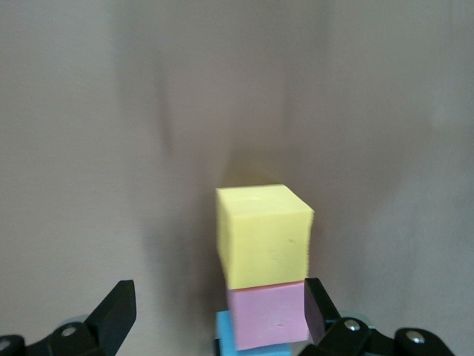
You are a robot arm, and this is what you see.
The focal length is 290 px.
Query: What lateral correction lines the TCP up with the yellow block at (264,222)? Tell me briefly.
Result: Best guess: 2.7 centimeters to the right.
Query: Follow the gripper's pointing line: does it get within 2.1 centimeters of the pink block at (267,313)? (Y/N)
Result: N
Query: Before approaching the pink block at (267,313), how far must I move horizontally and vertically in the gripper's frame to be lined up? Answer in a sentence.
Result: It's 3.2 centimeters to the right and 4.1 centimeters down.
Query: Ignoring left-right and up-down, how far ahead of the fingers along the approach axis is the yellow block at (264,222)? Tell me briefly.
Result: The yellow block at (264,222): 2.6 centimeters.
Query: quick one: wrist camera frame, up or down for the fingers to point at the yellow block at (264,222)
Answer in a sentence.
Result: Shift up.
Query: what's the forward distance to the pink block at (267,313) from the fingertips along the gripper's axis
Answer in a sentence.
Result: It's 3.7 centimeters.
